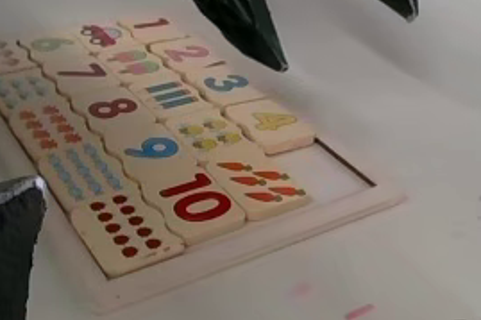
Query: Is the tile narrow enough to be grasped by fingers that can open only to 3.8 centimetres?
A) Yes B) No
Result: A
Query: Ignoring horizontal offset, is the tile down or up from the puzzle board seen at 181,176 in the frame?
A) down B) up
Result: A
